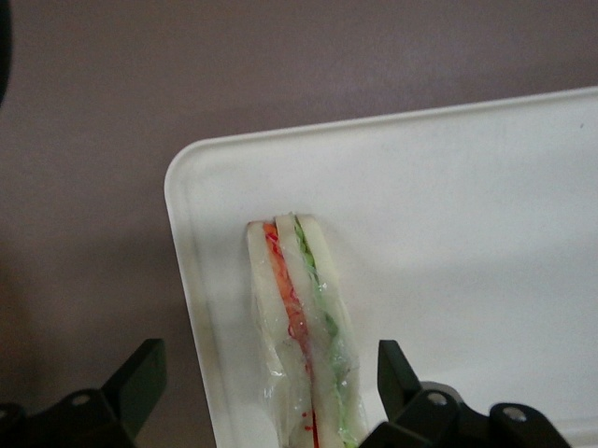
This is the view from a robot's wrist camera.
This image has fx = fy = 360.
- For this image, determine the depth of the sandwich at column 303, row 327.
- 19.7 cm
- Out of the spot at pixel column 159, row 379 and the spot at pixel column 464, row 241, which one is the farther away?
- The spot at pixel column 464, row 241
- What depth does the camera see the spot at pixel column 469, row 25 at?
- 23.2 cm
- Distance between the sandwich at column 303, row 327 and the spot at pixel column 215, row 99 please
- 15.9 cm
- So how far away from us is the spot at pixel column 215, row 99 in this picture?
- 24.2 cm
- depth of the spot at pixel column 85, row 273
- 26.6 cm
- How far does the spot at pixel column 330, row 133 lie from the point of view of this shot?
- 24.3 cm
